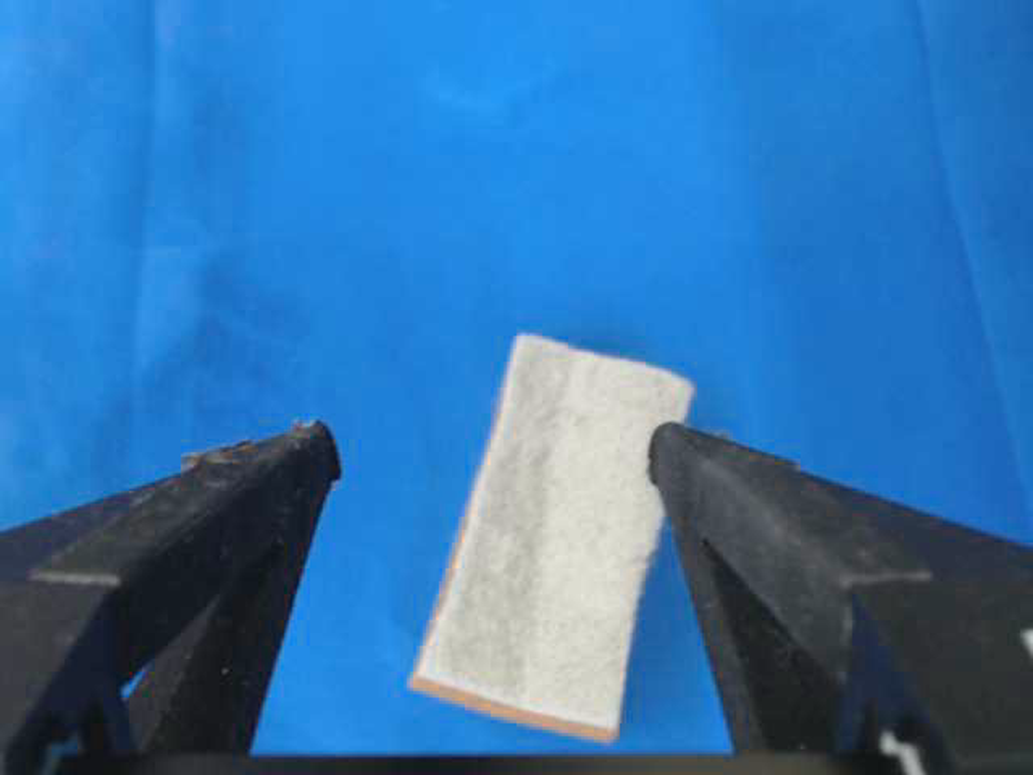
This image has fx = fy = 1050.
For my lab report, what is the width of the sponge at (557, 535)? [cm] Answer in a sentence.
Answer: A grasp on the sponge at (557, 535) requires a jaw opening of about 5.5 cm.
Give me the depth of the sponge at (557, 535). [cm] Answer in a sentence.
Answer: Measured from the camera, the sponge at (557, 535) is 30.1 cm away.
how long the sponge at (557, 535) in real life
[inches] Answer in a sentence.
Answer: The actual length of the sponge at (557, 535) is close to 4.4 in.
